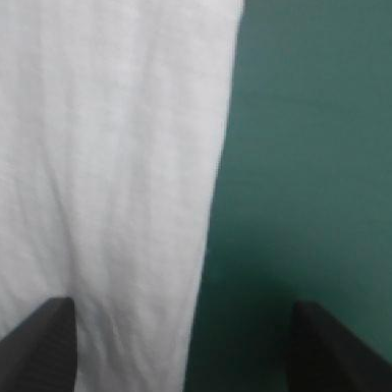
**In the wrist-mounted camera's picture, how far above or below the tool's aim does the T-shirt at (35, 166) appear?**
up 40mm

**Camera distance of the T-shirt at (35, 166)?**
116mm

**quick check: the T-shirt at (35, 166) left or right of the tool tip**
left

